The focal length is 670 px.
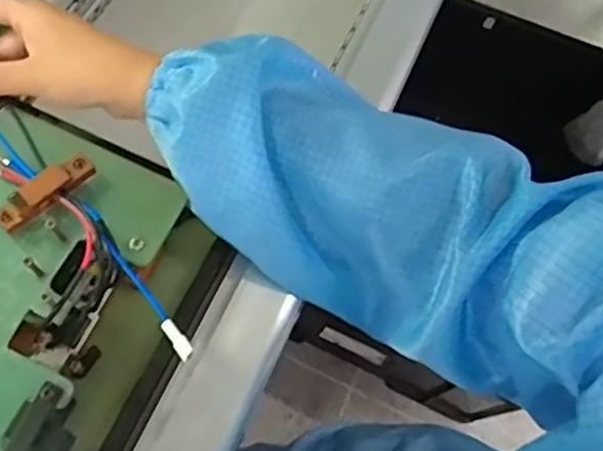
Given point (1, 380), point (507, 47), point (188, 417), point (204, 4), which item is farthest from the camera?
point (507, 47)

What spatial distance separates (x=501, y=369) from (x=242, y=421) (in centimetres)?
15.0

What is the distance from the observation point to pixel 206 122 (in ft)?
1.180

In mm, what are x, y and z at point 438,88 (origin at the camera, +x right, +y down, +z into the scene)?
(273, -277, 1329)

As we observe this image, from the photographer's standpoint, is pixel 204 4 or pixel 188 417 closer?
pixel 188 417

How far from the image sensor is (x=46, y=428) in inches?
13.41

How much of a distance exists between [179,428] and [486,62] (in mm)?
1042

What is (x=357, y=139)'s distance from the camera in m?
0.381

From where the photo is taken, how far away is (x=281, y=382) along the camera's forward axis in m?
1.162

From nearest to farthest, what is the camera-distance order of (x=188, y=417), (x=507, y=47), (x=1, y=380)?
(x=1, y=380) < (x=188, y=417) < (x=507, y=47)

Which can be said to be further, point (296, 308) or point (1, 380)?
point (296, 308)

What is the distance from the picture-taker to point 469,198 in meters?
0.368

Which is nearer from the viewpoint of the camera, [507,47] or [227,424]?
[227,424]

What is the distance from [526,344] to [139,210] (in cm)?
21.9

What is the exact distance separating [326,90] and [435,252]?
0.397 ft

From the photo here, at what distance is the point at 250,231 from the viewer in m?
0.385

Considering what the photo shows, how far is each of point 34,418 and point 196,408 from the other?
8.9cm

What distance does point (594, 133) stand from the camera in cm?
107.7

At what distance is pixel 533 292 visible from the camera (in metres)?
0.325

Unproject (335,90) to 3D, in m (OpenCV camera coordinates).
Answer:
(0.022, -0.087, 0.420)

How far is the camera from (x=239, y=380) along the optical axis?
400 millimetres

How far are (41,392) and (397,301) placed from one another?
0.202 meters

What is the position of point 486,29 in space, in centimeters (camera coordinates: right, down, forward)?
(32.9, -35.0, 117.1)
